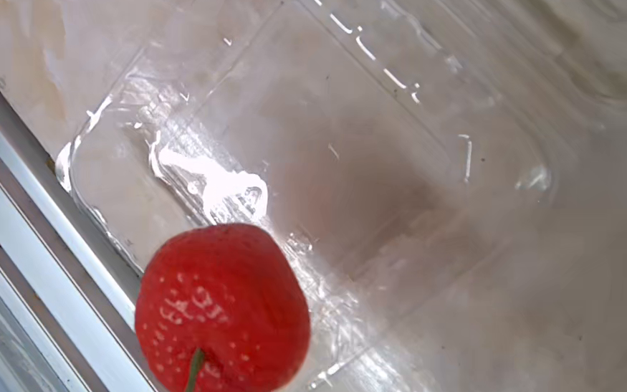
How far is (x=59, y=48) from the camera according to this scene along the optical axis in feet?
0.535

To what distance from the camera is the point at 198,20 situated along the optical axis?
0.156 m

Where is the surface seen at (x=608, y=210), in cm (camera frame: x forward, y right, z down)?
(15.3, 7.2, 0.4)

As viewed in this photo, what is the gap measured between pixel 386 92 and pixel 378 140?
0.013 metres

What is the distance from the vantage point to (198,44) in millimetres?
157

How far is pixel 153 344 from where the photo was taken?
0.106m

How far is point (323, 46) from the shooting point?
153 mm

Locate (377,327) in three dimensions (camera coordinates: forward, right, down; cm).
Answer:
(16.6, 1.8, 4.0)

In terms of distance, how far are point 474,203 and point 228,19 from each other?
8.9cm

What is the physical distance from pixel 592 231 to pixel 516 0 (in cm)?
6.0

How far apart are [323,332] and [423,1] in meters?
0.098

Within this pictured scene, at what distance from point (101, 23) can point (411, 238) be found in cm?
12.3

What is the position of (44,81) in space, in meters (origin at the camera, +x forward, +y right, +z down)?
(0.166, -0.102, -0.042)

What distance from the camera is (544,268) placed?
0.515 feet

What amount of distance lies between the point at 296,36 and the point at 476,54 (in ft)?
0.158

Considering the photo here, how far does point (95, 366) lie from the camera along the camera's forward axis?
185 mm

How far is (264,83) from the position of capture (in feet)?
0.515

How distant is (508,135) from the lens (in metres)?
0.153
